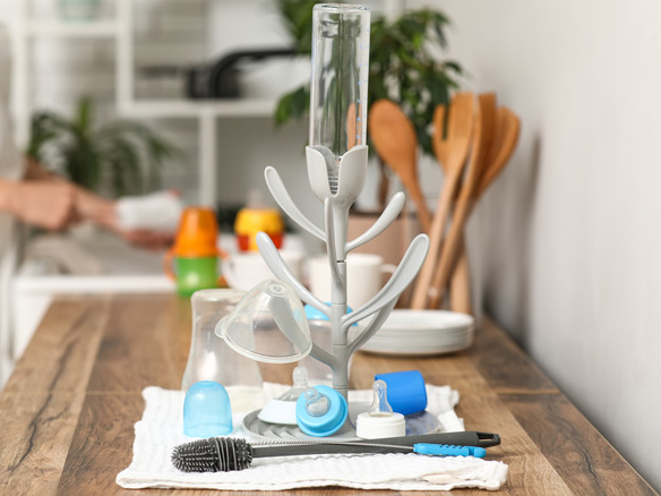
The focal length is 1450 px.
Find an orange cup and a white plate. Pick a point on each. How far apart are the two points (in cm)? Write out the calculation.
Orange cup: at (195, 253), depth ≈ 215.0 cm
White plate: at (422, 333), depth ≈ 172.0 cm
Difference across the image ≈ 29.1 cm
Depth difference = 215.0 − 172.0 = 43.0 cm
Total distance = √(difference across the image² + depth difference²) = √(29.1² + 43.0²) = 51.9 cm
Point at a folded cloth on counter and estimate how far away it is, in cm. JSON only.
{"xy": [309, 465], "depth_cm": 135.8}
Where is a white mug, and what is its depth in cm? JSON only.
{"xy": [355, 278], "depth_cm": 181.4}
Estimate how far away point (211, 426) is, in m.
1.45
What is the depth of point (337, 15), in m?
1.42
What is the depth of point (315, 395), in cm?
142.5
